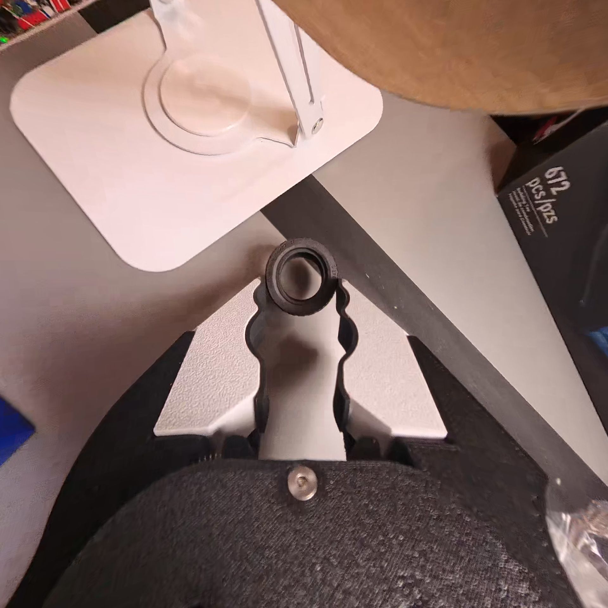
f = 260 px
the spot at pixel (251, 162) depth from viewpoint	18.2 cm
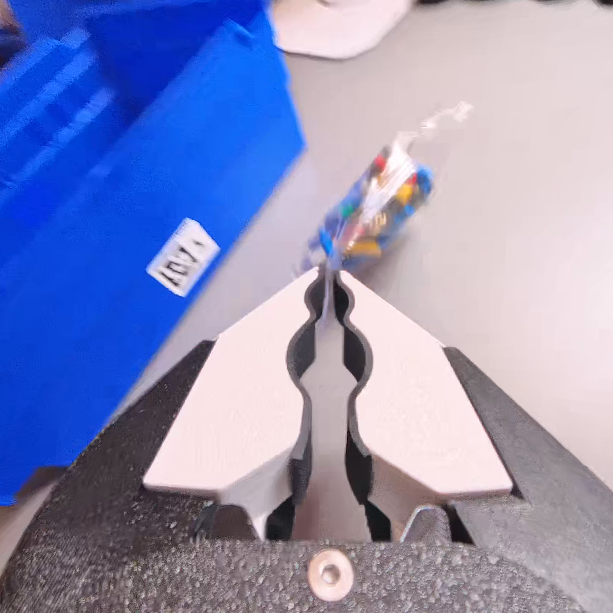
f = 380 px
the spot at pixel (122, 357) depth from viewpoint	22.7 cm
